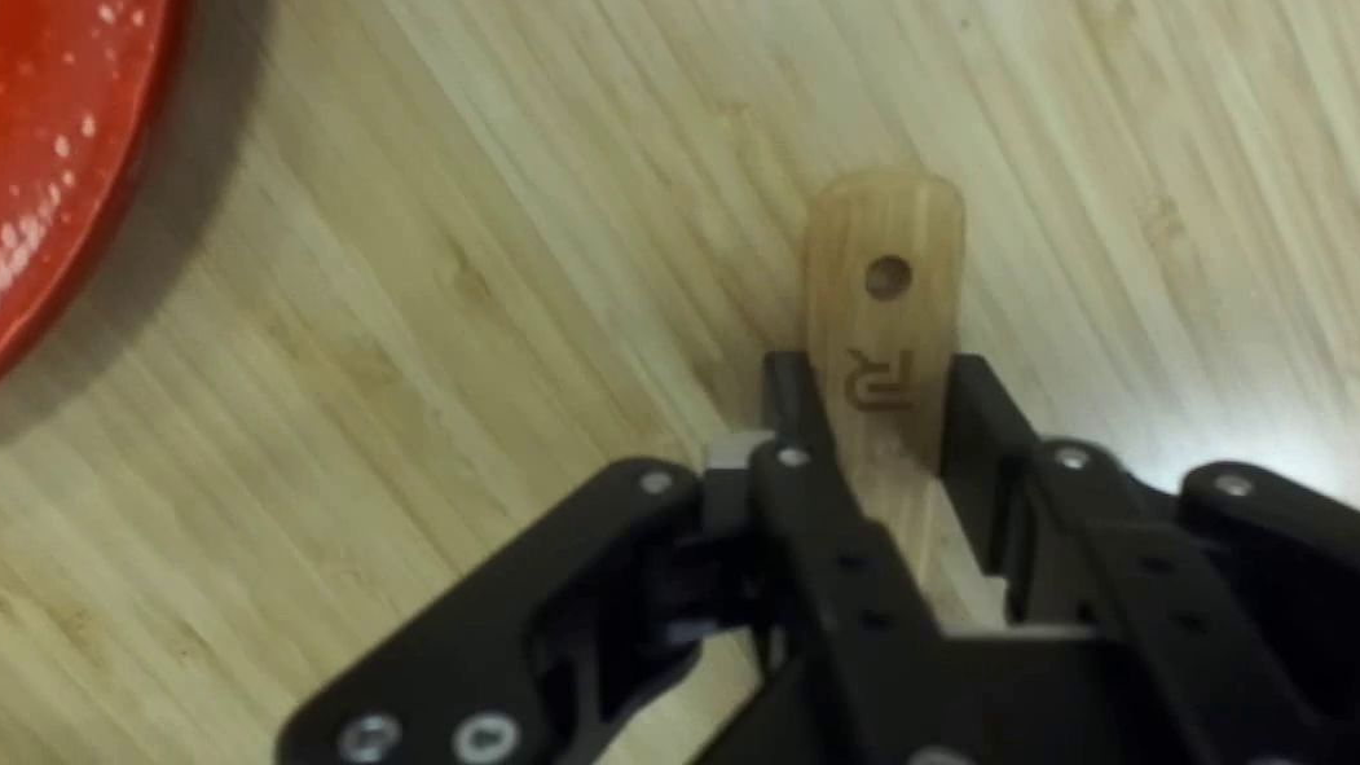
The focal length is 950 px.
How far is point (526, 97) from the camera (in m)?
0.163
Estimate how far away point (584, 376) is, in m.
0.178
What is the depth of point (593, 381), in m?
0.179
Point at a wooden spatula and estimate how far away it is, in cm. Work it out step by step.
Pixel: (885, 220)
Endpoints: (811, 361), (947, 373)
Size in pixels = sqrt((947 - 811)^2 + (373 - 361)^2) = 137 px
Physical size: about 2.3 cm
Distance = focal length * physical size / size in pixels = 950 * 2.3 / 137 = 15.9 cm
